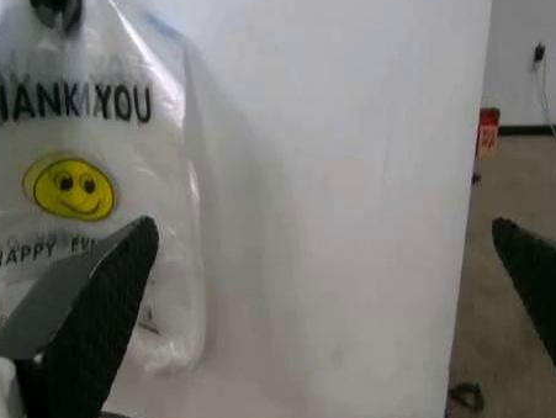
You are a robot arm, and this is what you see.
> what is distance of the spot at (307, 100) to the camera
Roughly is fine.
~51 centimeters
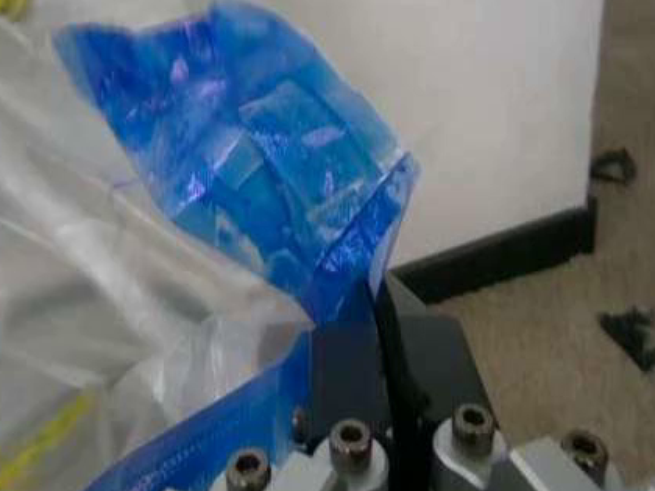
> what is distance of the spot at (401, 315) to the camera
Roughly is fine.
~12 centimeters
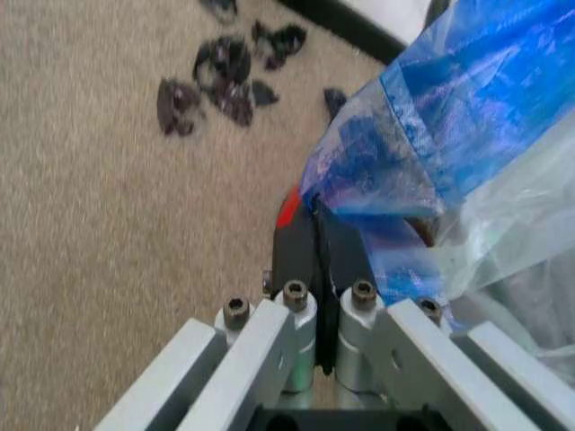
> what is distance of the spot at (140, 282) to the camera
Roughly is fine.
~31 centimeters
